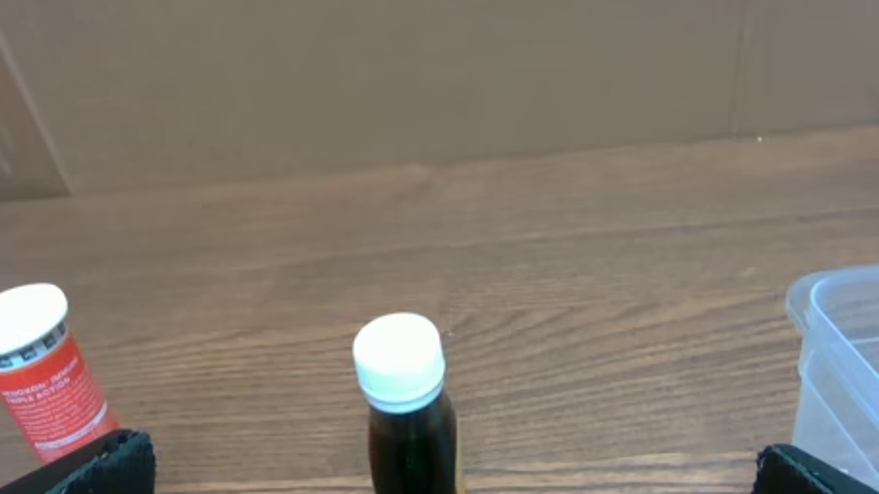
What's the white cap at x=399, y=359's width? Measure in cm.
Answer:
~2.9 cm
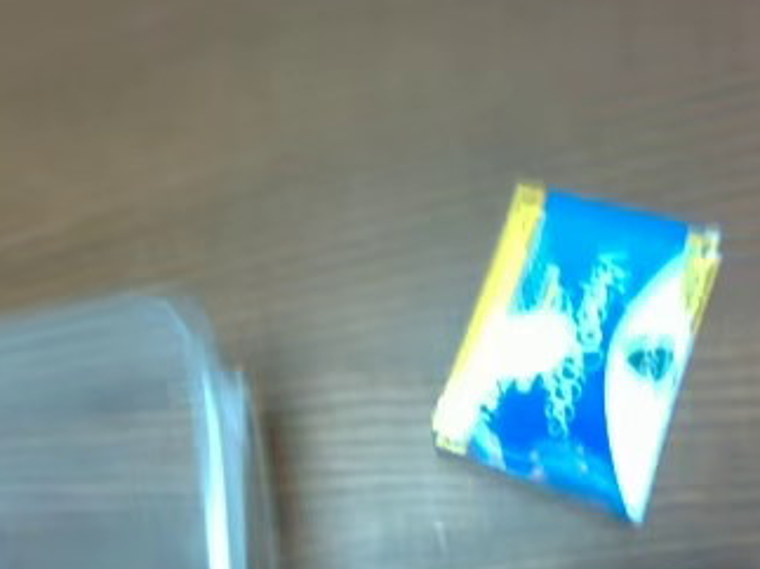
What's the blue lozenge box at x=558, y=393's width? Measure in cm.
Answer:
~8.0 cm
